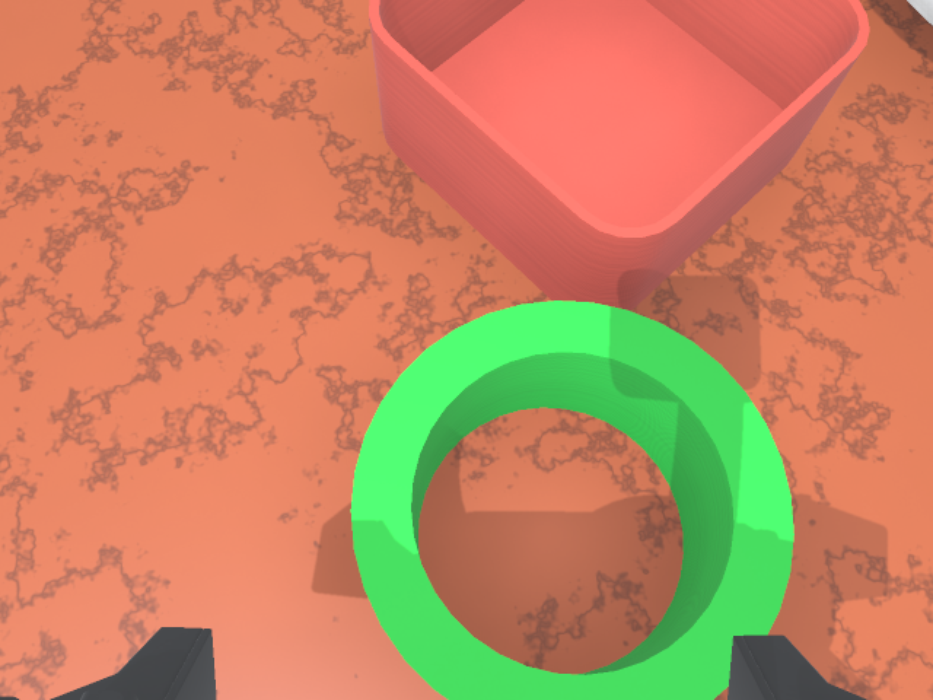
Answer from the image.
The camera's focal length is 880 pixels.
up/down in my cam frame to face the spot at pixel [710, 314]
up

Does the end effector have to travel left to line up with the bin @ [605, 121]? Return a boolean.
false

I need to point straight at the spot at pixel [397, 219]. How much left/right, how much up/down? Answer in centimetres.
2.5 to the left; 4.8 up

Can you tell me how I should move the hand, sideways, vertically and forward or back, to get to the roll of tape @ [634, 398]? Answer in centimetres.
4.3 to the right; 0.6 up; 11.6 forward

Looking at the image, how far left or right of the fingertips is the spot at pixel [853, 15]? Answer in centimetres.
10.8 to the right

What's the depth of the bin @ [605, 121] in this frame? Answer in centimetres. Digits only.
29.9

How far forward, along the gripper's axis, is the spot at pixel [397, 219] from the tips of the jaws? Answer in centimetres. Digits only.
17.7

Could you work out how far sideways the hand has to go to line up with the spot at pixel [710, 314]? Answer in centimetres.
7.4 to the right

